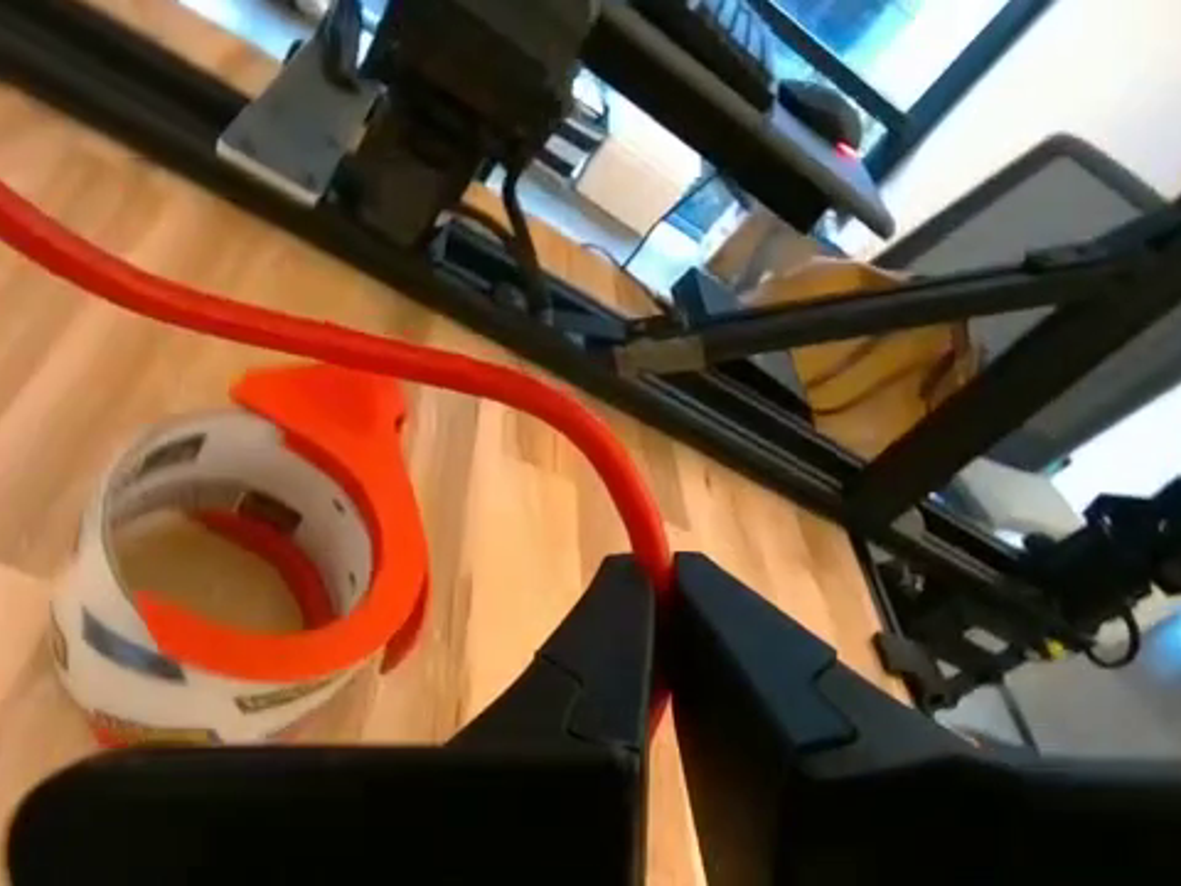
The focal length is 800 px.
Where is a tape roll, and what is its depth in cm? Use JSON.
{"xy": [279, 468], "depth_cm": 24.1}
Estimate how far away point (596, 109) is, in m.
2.742
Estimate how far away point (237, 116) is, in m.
0.388
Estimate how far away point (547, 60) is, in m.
0.337
